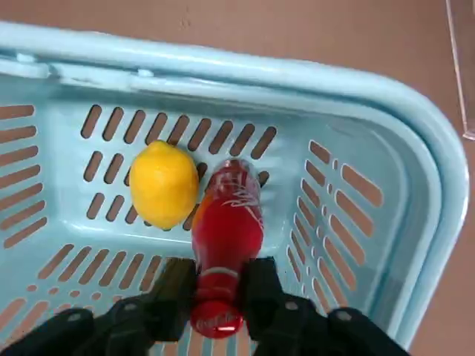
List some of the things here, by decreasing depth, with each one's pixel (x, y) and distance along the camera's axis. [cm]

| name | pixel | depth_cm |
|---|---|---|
| yellow lemon | [164, 182] | 24.7 |
| light blue plastic basket | [365, 192] | 16.8 |

